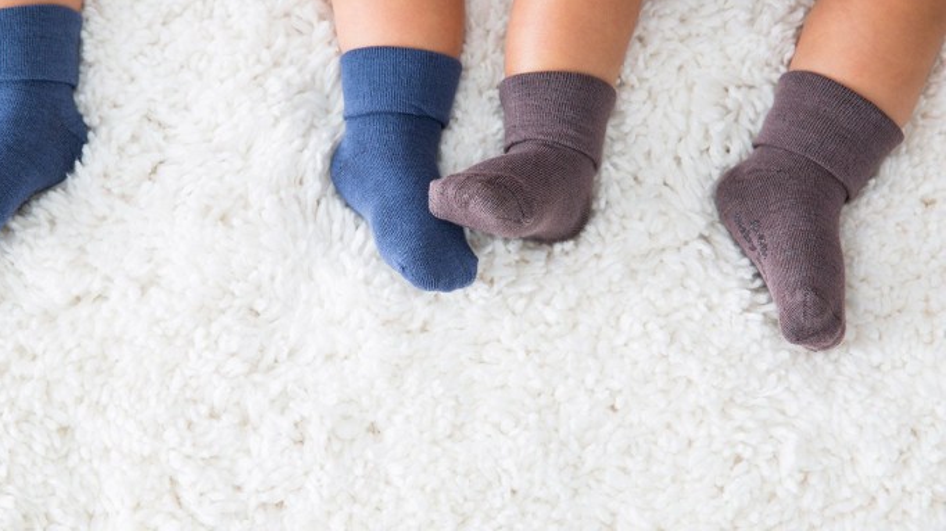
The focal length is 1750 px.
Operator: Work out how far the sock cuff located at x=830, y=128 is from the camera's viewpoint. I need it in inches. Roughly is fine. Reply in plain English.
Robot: The sock cuff located at x=830, y=128 appears at a camera distance of 36 inches.
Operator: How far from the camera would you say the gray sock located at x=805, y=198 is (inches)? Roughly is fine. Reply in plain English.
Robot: In this image, the depth of the gray sock located at x=805, y=198 is roughly 35 inches.
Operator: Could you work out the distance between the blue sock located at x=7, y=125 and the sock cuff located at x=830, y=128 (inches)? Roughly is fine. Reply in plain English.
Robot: As the crow flies, the blue sock located at x=7, y=125 to the sock cuff located at x=830, y=128 is 17 inches.
